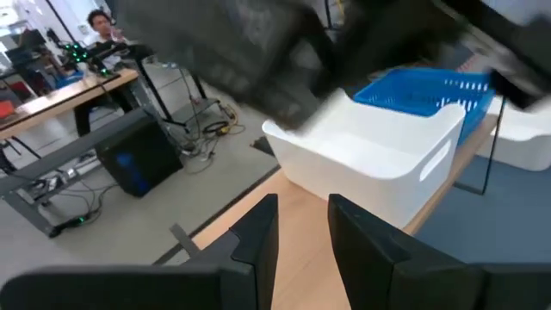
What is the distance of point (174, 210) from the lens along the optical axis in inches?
80.23

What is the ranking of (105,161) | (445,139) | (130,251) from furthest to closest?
(105,161), (130,251), (445,139)

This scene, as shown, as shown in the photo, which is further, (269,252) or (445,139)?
(445,139)

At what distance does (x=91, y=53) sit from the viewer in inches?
89.42

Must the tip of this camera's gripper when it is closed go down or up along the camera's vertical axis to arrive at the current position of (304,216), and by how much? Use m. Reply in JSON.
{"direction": "down", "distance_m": 0.050}

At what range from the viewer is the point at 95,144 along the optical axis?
2126 mm

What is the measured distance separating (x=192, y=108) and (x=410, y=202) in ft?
10.40

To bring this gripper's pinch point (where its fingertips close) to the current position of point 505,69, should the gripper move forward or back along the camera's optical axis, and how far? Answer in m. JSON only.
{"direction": "forward", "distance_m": 0.023}

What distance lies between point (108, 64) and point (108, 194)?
114.6cm

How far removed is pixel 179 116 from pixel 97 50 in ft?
3.25

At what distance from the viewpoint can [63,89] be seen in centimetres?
227.8

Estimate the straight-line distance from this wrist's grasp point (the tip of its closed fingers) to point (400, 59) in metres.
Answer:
0.12

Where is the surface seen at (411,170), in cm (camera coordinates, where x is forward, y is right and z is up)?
(24.2, 11.6, -1.1)

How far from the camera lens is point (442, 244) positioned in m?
0.41

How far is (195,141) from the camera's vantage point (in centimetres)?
276.5

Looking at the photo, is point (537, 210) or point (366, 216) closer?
point (366, 216)

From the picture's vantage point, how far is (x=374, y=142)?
0.39m

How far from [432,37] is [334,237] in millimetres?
118

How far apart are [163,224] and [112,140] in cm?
75.0

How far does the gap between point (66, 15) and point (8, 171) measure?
5.871ft

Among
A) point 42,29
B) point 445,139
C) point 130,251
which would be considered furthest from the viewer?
point 42,29

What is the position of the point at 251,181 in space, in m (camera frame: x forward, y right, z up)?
(2.074, -0.192, -0.175)

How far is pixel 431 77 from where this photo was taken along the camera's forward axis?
41.2cm

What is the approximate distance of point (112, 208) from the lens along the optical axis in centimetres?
226.4

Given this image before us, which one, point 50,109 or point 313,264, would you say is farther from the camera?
point 50,109

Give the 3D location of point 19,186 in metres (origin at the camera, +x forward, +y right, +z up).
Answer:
(2.014, -1.887, -0.210)

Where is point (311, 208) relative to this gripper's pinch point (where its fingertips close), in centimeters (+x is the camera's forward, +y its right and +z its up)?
(22.3, 3.0, -4.2)
